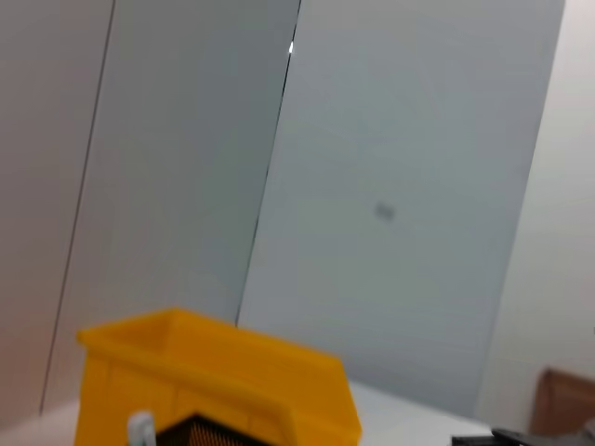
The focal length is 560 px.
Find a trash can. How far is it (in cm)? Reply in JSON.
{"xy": [214, 386], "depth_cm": 41.3}
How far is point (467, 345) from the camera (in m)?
0.88
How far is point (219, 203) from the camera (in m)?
0.79
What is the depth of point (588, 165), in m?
2.44
